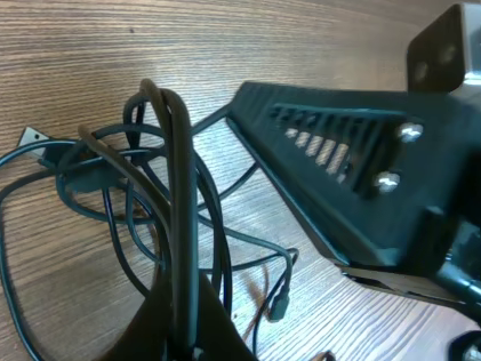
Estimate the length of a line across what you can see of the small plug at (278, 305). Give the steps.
Real span ≈ 2.9 cm
Edge pixels: (274, 321), (285, 287)
Span in pixels = √((285 - 274)² + (321 - 287)²) = 36 px
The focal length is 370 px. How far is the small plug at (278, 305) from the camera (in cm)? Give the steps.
Depth = focal length × real span / span in pixels = 370 × 2.9 / 36 = 29.8 cm
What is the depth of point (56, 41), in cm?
19.3
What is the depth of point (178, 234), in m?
0.071
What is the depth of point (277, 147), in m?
0.142
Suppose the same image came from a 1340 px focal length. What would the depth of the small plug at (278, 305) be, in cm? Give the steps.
Depth = focal length × real span / span in pixels = 1340 × 2.9 / 36 = 107.9 cm
